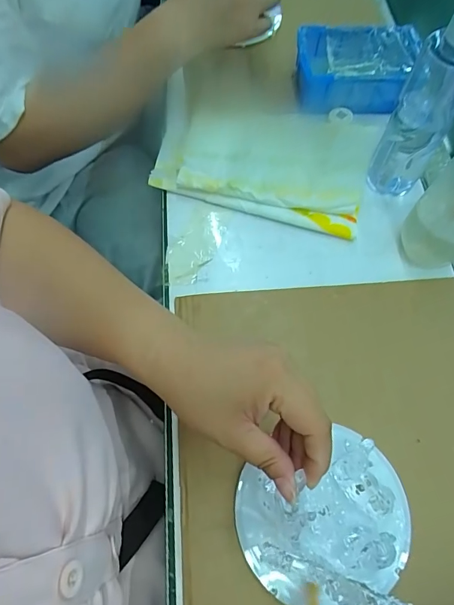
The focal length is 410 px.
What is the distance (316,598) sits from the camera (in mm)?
279

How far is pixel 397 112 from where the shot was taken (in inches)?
15.63

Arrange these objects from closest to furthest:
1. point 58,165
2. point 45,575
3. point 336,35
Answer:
point 45,575, point 336,35, point 58,165

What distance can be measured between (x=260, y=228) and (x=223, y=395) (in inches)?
9.31

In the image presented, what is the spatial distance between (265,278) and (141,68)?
31.0 cm

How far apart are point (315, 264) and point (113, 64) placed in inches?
13.41

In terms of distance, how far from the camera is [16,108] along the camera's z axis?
0.38 metres

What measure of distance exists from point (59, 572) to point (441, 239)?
1.246 ft

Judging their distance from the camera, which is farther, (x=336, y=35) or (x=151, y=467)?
(x=336, y=35)

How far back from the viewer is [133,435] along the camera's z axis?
399 millimetres

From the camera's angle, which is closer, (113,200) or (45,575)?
(45,575)

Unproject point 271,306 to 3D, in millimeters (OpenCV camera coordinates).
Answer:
(43, 4, 395)

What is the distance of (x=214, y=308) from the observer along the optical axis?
1.301 ft

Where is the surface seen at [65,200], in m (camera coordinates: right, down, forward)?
(-0.238, -0.151, 0.598)

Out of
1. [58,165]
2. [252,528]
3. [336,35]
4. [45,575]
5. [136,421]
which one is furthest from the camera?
[58,165]

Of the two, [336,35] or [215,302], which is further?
[336,35]

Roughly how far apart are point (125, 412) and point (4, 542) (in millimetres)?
230

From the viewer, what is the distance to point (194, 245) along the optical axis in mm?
426

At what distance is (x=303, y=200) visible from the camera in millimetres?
428

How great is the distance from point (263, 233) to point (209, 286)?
0.270 feet

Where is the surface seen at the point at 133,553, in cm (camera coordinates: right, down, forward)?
(-7.4, 19.9, 32.1)

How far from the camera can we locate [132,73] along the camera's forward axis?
0.50 m

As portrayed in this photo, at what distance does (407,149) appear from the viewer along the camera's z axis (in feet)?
1.32
